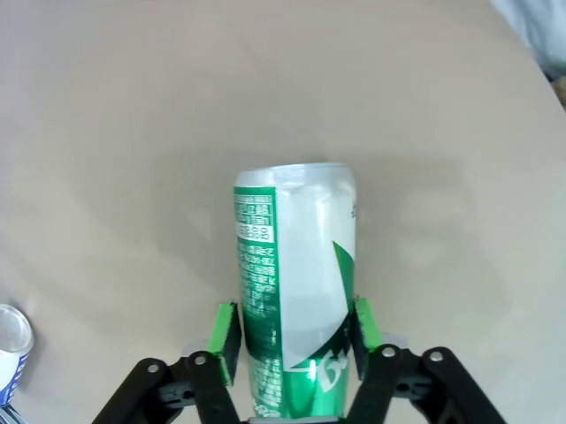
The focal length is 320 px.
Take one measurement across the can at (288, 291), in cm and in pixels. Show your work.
True span ≈ 4.4 cm
Endpoints: (242, 294), (352, 287)
Span in pixels = √((352 - 242)² + (294 - 287)²) = 110 px
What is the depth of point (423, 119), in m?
0.156
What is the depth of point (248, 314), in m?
0.127
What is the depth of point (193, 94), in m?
0.164
